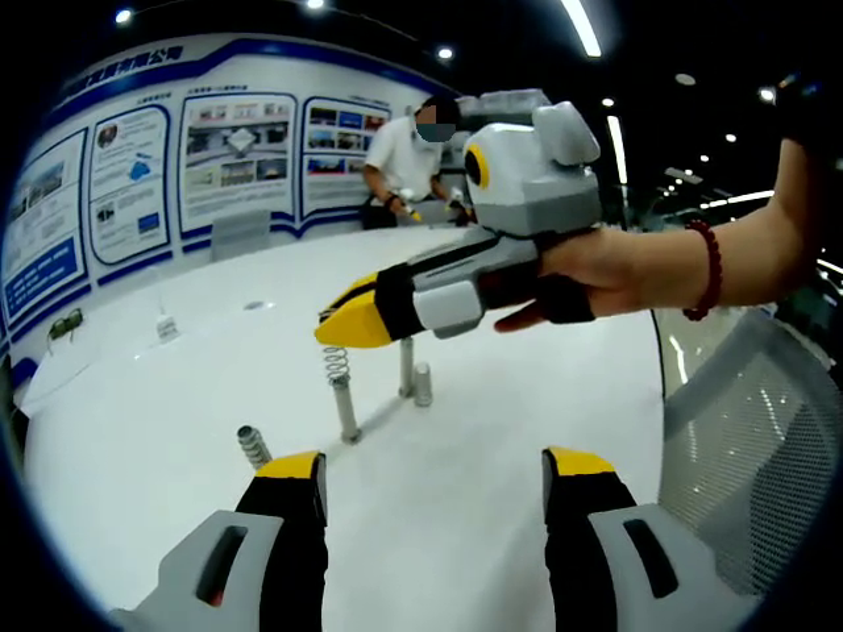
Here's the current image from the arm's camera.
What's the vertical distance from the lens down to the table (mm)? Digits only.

176

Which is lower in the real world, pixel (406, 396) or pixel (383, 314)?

pixel (406, 396)

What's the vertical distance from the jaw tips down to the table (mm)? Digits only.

73

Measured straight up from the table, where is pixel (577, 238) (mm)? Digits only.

162

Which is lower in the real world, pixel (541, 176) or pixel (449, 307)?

pixel (449, 307)

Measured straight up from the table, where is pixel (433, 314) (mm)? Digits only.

121

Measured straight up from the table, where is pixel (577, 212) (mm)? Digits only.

177

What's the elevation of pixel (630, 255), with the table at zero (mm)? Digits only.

159

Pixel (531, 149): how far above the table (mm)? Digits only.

206

